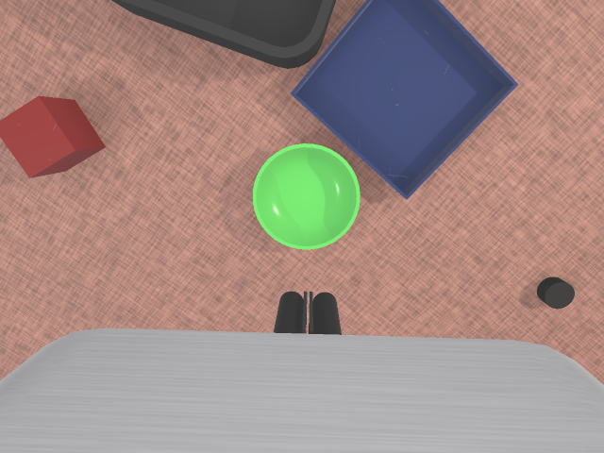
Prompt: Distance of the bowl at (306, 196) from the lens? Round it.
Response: Depth: 33 centimeters.

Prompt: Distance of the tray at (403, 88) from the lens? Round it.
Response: Depth: 31 centimeters.

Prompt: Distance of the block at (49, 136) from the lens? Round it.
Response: Depth: 28 centimeters.

